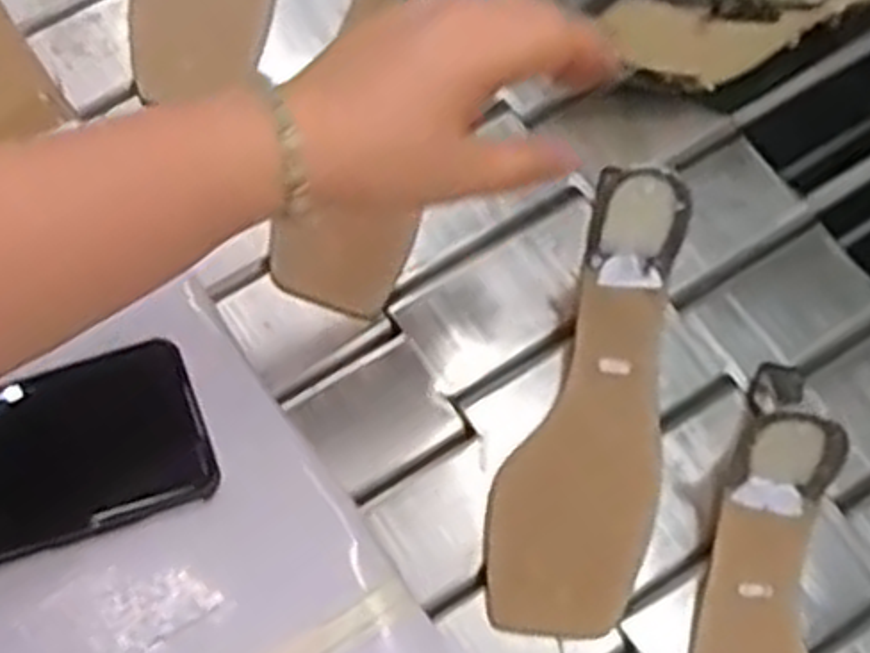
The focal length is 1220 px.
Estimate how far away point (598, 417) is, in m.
0.562
